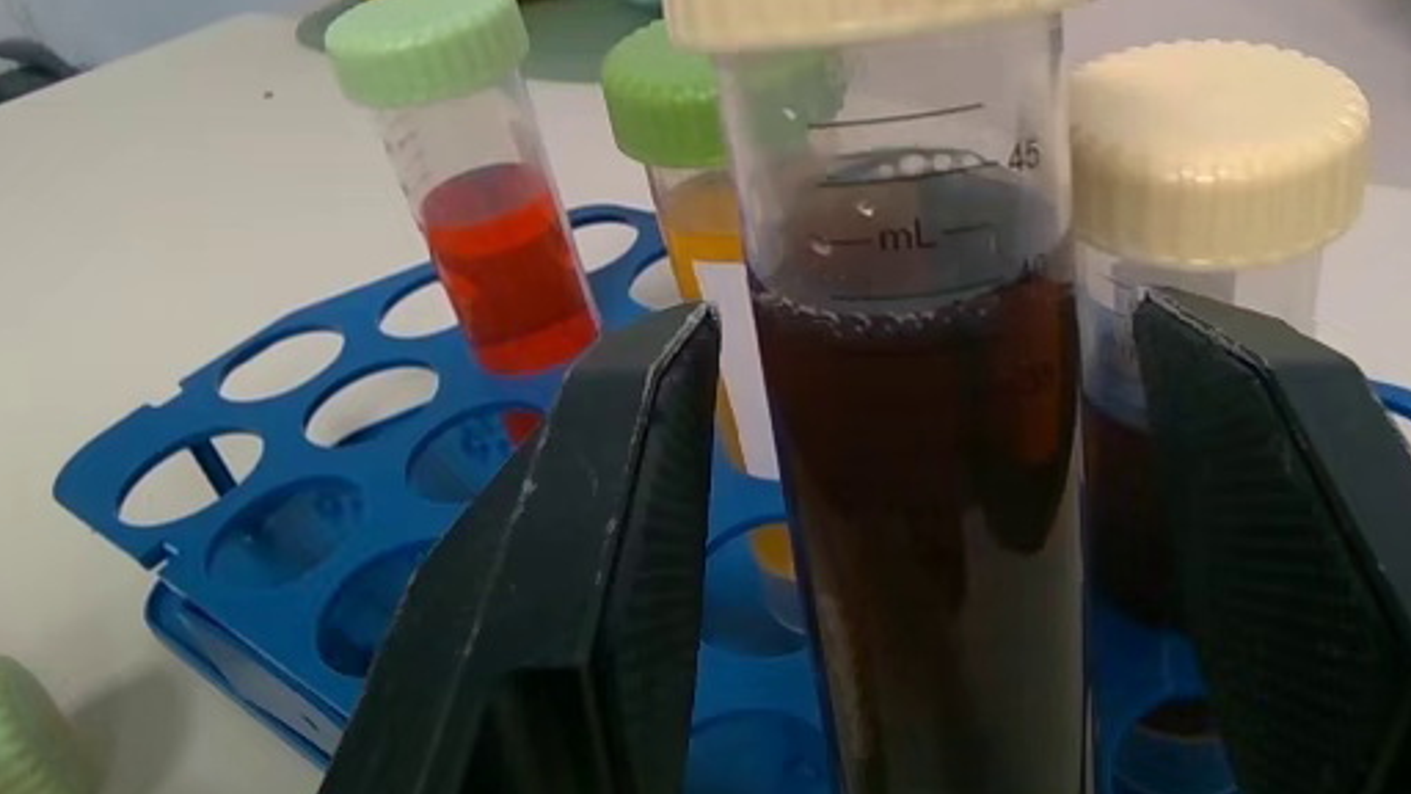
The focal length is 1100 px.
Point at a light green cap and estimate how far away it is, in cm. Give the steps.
Location: (425, 42)
Opposite edges: (334, 66), (521, 20)
Size in pixels = sqrt((521 - 334)^2 + (66 - 20)^2) = 193 px
Real size: about 3.4 cm
Distance = focal length * real size / size in pixels = 1100 * 3.4 / 193 = 19.4 cm
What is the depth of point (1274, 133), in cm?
11.1
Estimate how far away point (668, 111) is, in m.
0.154
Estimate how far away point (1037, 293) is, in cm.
8.4
